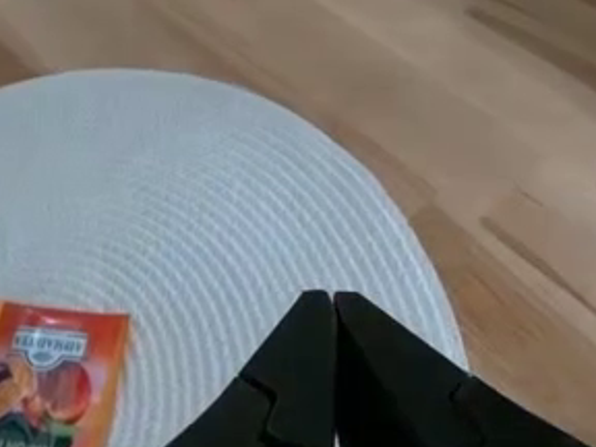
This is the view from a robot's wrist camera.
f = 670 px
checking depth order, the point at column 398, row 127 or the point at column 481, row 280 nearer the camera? the point at column 481, row 280
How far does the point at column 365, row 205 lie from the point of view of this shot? 291 mm
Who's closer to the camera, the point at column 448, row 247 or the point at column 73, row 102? the point at column 448, row 247
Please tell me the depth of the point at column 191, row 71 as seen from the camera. 353 mm
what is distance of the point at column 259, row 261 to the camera 283 mm
